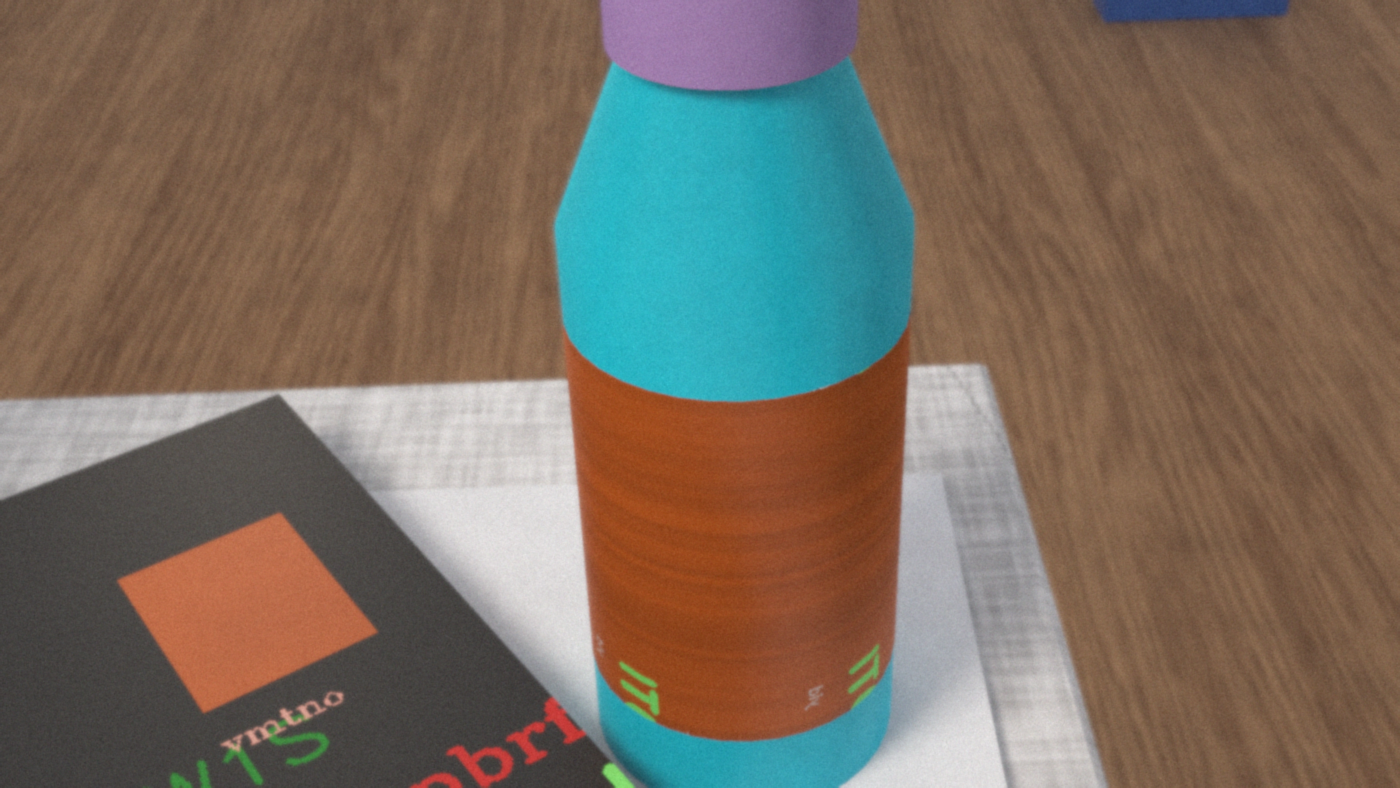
* **far object the point at (1066,109) vs the point at (521,764):** The point at (1066,109).
* **which farther the point at (302,751) vs the point at (200,118):** The point at (200,118).
* **less depth (the point at (431,649) vs the point at (1188,314)):** The point at (431,649).
* **distance from camera to the point at (918,216):** 194 cm.
* **true distance the point at (302,751) to the point at (521,764):** 3 cm.
* **Distance (the point at (200,118), the point at (1188,314)):** 129 cm.
